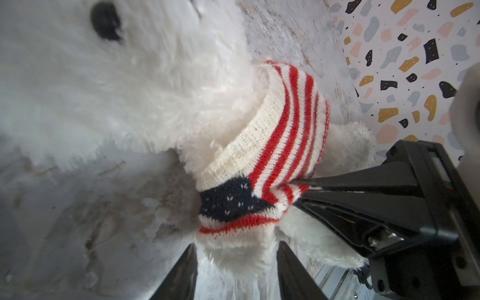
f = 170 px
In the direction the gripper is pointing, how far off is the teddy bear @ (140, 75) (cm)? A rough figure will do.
Approximately 2 cm

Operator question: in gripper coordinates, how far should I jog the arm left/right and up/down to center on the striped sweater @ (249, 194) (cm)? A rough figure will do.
Right by 1 cm / up by 2 cm

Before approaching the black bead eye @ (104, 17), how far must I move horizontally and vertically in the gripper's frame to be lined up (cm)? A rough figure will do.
Left by 5 cm / up by 10 cm

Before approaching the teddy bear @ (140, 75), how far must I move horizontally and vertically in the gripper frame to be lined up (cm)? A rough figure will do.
Left by 4 cm / up by 8 cm

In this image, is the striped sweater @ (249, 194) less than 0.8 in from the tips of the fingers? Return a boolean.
False

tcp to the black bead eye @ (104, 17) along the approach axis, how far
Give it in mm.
Approximately 16 mm

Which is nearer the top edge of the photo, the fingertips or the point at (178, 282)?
The fingertips

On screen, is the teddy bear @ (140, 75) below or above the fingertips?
Above

